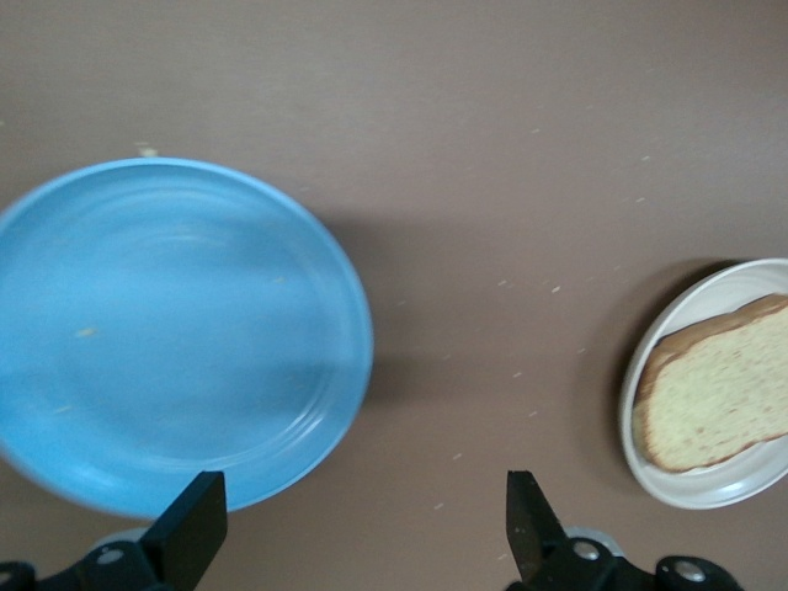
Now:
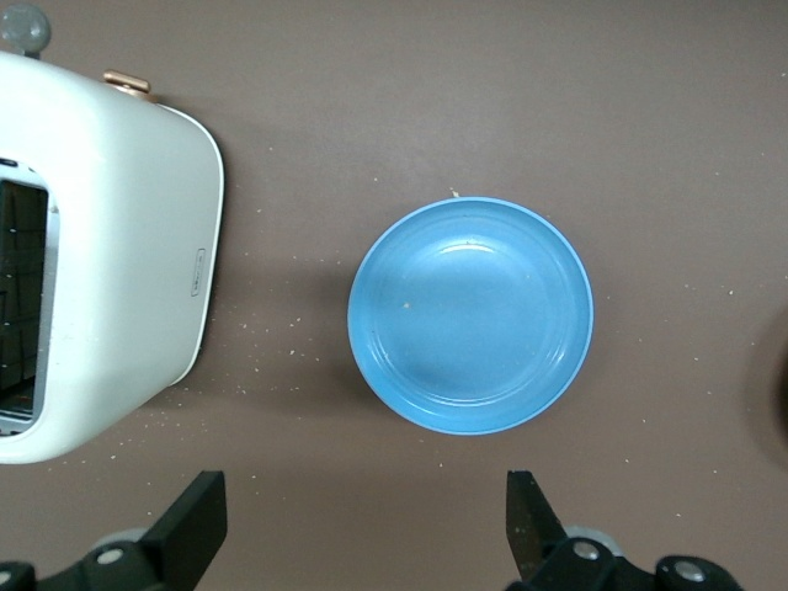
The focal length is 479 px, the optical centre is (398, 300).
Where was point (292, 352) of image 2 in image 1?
out of view
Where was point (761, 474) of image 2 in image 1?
[590, 497]
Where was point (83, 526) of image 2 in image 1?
out of view
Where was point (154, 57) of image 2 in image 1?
out of view
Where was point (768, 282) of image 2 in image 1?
[599, 275]
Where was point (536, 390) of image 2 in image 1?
[304, 440]
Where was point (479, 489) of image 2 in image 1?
[246, 569]
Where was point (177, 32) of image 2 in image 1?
out of view
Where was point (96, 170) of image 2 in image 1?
out of view
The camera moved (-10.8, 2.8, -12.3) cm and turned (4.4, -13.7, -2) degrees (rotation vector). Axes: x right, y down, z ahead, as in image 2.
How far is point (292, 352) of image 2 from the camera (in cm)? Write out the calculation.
Match in image 1: out of view, so can't triangulate
Estimated depth ≈ 42.0 cm
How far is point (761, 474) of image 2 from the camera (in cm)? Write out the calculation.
Match in image 1: (590, 497)
Lens distortion: small
With the camera's turn undone = (590, 497) rotated by (-4.4, 13.7, 2) degrees = (742, 584)
Parallax in y = 584 − 474 = 110 px
Pixels from centre = 584 − 300 = 284 px
Depth = (focal length × move down − pixels from centre × move ahead) / parallax = (479 × 2.8 − 284 × (-12.3)) / 110 = (1341.2 − (-3493.2)) / 110 = 4834.4 / 110 = 43.9 cm
